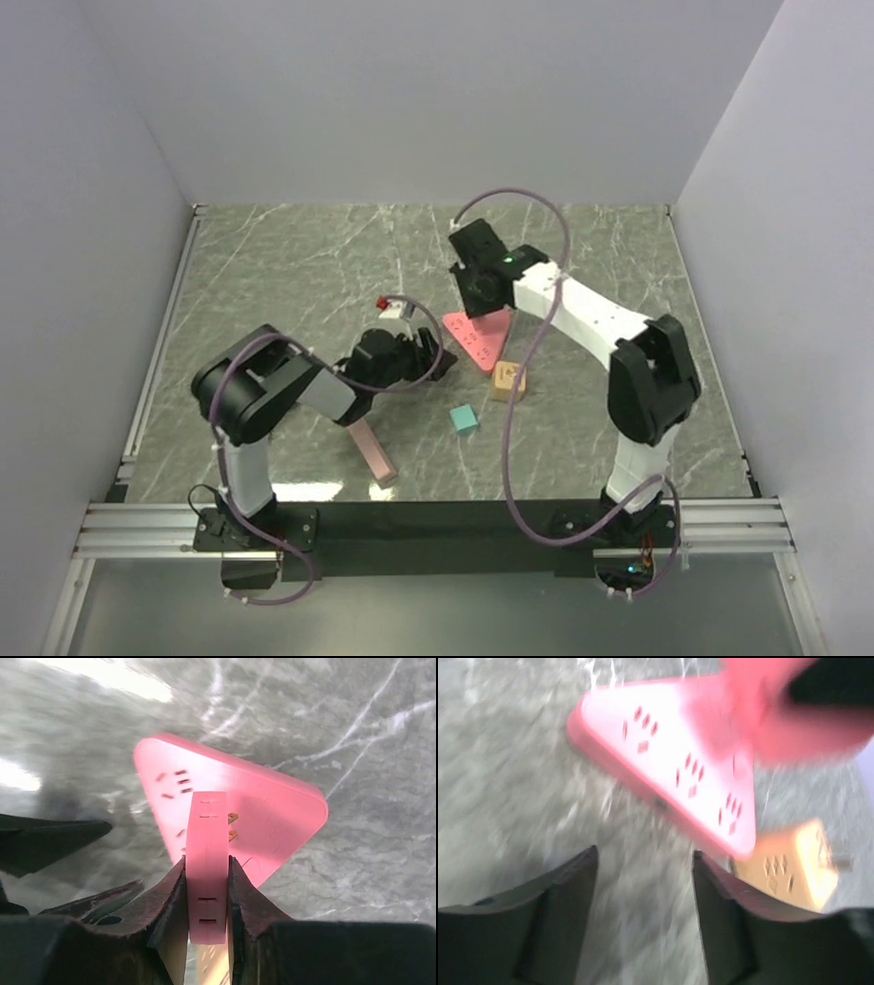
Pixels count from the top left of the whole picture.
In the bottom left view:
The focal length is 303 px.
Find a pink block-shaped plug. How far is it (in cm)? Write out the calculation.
Pixel: (208, 844)
Endpoints: (186, 867), (227, 867)
Apparent size = 227 - 186 = 41 px
Actual size ≈ 1.6 cm
Distance from the camera = focal length × actual size / apparent size = 303 × 1.6 / 41 = 11.8 cm
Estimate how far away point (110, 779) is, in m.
0.23
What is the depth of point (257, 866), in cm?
21.8
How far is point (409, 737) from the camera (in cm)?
23.4
